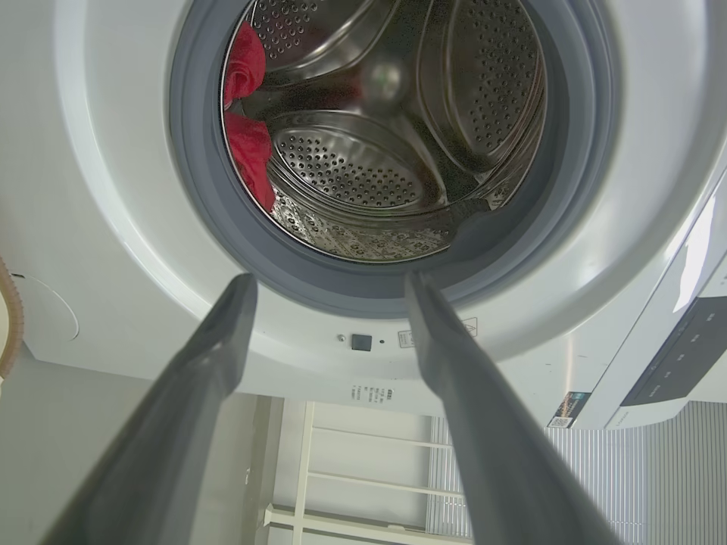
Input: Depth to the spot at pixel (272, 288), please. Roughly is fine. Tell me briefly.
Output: Close to 391 millimeters.
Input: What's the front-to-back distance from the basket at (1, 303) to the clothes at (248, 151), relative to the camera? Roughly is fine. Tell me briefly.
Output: Depth difference is 111 millimeters.
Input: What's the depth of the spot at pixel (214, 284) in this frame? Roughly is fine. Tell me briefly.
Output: 393 millimeters from the camera.
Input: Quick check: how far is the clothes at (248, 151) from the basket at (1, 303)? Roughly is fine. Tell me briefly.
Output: Approximately 293 millimeters.
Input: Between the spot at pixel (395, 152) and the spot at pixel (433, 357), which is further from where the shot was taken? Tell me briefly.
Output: The spot at pixel (395, 152).
